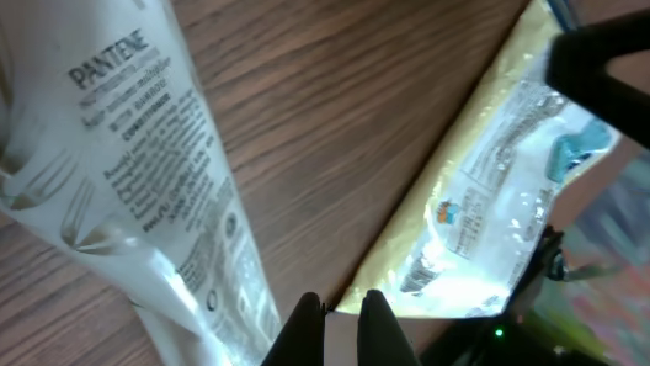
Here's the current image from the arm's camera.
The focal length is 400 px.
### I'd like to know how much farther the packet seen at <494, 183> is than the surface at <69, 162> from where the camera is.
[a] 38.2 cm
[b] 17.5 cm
[b]

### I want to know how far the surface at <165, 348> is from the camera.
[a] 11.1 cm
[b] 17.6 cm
[b]

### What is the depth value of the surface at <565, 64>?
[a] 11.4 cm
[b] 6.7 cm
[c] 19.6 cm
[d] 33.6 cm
[a]

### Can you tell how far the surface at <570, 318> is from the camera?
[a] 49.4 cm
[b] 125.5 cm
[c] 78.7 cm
[b]

